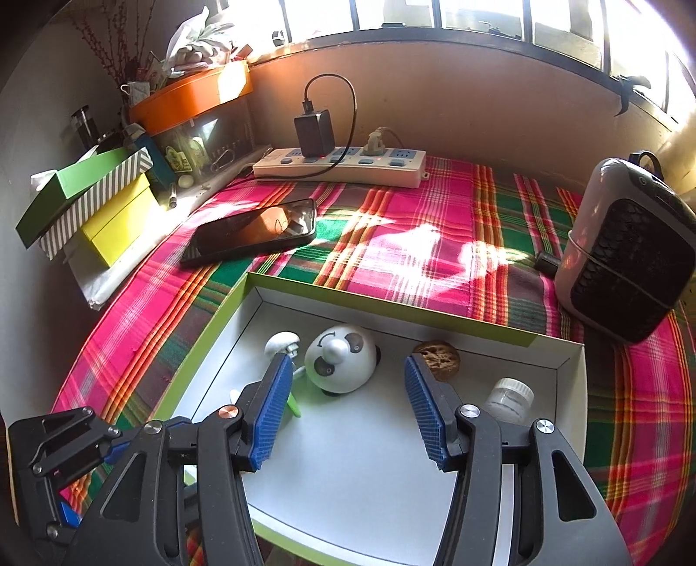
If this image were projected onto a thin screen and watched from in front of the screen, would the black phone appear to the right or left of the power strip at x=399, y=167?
left

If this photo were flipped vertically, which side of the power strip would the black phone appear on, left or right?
left

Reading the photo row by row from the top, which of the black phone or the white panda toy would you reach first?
the black phone

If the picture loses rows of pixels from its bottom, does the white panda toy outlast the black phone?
no

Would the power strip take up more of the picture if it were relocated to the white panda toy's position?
yes

